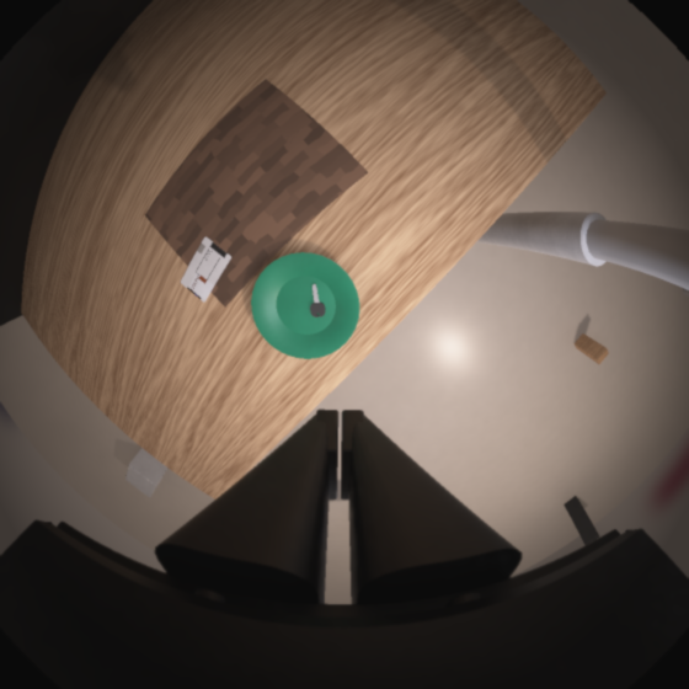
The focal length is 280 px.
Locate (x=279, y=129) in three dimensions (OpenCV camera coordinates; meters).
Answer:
(-0.086, -0.286, 0.285)

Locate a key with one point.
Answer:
[316,304]

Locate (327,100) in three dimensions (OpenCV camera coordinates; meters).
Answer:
(-0.022, -0.323, 0.267)

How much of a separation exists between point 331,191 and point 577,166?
130.6 cm

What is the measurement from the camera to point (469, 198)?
0.312m

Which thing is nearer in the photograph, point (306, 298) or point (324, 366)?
point (306, 298)

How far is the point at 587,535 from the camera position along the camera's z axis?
49.54 inches

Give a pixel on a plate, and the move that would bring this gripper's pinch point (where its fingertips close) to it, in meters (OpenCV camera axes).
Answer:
(294,299), offset (-0.067, -0.094, 0.277)

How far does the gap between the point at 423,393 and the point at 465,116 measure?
111.2 cm

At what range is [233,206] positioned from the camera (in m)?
0.329

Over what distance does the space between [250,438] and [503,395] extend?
47.91 inches

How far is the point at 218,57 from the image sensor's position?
22.5cm

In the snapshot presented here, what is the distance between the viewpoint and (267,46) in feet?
0.731

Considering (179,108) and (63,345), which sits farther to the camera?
(63,345)

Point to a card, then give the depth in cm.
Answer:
(206, 268), 36.4 cm

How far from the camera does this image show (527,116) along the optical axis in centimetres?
24.6

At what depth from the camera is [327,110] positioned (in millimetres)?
273

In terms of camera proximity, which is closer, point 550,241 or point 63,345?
point 550,241

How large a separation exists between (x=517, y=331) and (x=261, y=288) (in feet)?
3.755

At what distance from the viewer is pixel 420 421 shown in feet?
4.210
